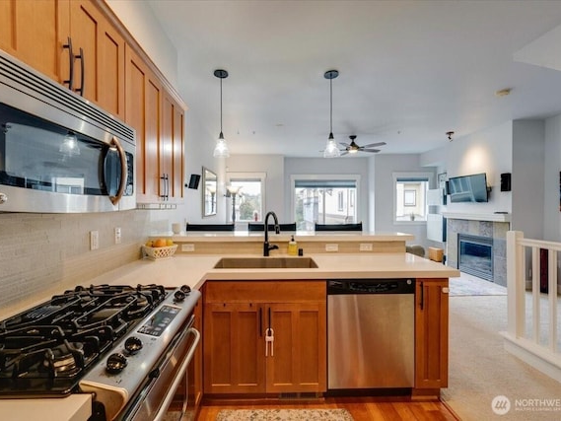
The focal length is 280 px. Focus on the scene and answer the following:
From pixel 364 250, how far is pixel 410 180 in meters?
5.96

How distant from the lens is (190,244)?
247cm

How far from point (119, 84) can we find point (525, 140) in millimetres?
5740

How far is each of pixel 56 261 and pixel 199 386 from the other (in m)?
1.11

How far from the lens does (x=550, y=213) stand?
4573mm

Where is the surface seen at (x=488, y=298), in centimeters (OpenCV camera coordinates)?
(302, 128, 423)

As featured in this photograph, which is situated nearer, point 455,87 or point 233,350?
point 233,350

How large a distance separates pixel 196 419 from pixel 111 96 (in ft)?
6.28

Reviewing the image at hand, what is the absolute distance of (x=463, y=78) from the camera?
3202mm

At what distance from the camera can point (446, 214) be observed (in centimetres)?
624

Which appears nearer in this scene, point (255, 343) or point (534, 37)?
point (255, 343)

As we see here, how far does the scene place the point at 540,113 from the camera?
4358 mm

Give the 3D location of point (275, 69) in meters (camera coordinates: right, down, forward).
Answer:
(-0.05, -1.45, 2.92)

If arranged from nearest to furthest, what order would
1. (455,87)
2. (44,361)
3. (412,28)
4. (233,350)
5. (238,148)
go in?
(44,361)
(233,350)
(412,28)
(455,87)
(238,148)

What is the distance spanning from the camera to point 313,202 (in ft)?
26.3

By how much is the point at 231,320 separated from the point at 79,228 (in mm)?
1056

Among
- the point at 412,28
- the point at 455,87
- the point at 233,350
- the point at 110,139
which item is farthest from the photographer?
the point at 455,87

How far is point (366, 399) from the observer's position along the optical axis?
197cm

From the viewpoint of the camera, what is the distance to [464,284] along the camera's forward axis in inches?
195

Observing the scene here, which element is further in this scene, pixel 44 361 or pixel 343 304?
pixel 343 304

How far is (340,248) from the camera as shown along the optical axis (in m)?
2.54

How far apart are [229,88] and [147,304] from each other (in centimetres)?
286

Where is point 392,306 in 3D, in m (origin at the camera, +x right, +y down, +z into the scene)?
(0.74, 0.63, 1.89)
